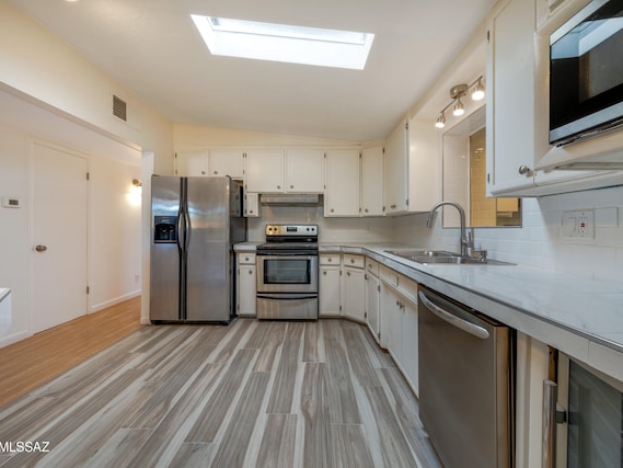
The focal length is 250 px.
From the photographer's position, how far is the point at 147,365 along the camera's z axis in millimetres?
2049

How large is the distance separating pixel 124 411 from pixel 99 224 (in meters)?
3.00

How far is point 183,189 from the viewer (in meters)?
2.91

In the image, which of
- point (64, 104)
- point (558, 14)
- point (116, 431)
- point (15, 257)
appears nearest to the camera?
point (558, 14)

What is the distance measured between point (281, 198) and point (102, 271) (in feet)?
9.21

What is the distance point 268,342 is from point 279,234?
1.46 metres

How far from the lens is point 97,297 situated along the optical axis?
137 inches

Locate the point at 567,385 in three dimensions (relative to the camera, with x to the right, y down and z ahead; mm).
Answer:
(661, 391, 680)

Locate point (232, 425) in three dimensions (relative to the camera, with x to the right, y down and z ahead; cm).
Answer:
(-46, 110, 144)

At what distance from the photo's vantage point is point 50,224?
9.49ft

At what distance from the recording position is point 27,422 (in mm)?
1423

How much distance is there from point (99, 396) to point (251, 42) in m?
2.74

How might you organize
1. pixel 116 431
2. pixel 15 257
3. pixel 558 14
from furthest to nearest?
pixel 15 257, pixel 116 431, pixel 558 14

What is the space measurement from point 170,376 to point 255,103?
2.59 metres

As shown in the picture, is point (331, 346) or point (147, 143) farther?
point (147, 143)

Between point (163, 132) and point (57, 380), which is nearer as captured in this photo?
point (57, 380)

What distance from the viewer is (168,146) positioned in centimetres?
328

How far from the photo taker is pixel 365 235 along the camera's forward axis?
372 cm

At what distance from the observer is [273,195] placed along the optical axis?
3510 millimetres

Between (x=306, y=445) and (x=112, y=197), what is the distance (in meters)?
4.19

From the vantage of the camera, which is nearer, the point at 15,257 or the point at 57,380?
the point at 57,380

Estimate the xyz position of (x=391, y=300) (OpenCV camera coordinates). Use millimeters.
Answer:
(639, 539, 2076)

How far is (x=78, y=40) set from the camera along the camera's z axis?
182cm
